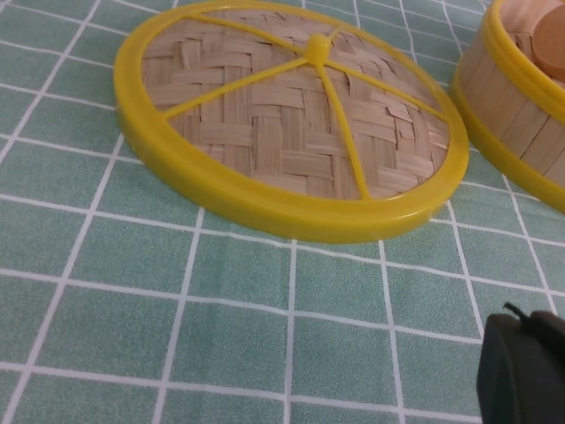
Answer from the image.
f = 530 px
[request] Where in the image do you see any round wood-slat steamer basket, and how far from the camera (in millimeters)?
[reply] (553, 153), 324 millimetres
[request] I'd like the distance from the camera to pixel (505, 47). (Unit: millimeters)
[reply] Its depth is about 337 millimetres.
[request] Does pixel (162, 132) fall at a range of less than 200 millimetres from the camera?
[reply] no
